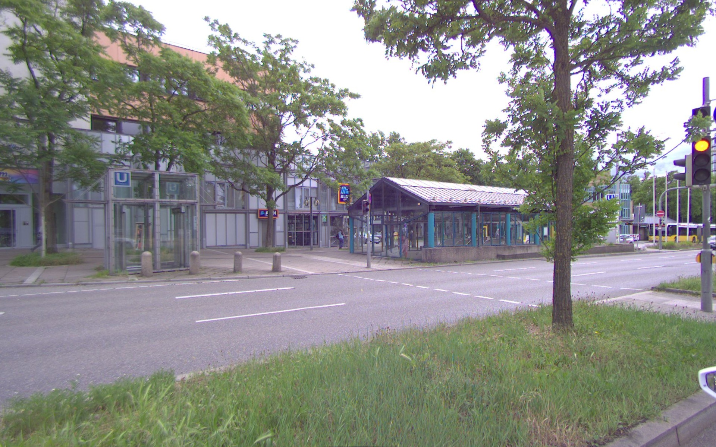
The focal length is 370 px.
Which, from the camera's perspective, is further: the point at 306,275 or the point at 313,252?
the point at 313,252

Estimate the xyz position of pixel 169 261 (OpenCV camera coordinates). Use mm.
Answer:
(-8209, 1442, 15718)

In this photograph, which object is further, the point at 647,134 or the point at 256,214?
the point at 256,214

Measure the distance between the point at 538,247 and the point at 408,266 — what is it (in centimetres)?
1182

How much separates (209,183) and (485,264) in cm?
2110

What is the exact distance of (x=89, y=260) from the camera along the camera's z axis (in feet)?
51.2

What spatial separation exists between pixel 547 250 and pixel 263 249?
22160mm

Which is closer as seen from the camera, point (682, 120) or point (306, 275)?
point (682, 120)

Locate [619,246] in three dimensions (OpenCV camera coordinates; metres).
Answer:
(21.10, 1.62, 29.93)

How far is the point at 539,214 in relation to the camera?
4.68 metres

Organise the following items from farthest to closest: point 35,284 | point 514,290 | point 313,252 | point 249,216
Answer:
point 249,216 → point 313,252 → point 35,284 → point 514,290

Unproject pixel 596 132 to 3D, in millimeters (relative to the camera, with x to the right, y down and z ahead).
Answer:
(2780, -1061, 4322)

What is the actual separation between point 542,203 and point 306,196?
29.3m

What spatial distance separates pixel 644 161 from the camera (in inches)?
160

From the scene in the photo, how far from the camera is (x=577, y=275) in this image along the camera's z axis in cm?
1210

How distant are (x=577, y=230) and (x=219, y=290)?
8093 millimetres

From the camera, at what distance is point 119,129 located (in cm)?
2992

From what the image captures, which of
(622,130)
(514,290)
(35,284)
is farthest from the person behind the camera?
(35,284)

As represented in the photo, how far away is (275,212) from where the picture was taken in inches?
1211

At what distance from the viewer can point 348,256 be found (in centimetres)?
2028

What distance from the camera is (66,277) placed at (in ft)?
37.1

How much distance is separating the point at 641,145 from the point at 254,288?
867 centimetres

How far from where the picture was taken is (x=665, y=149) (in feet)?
13.2
